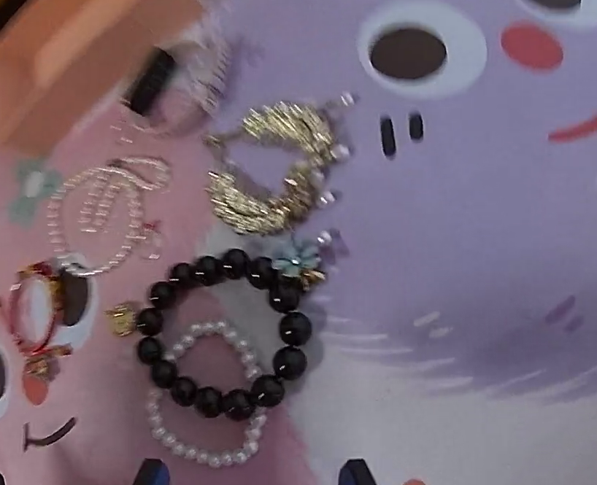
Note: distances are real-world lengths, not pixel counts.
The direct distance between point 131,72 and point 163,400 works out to 21.7 cm.
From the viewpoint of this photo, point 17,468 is 25.4 cm away.
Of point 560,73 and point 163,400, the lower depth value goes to point 560,73.
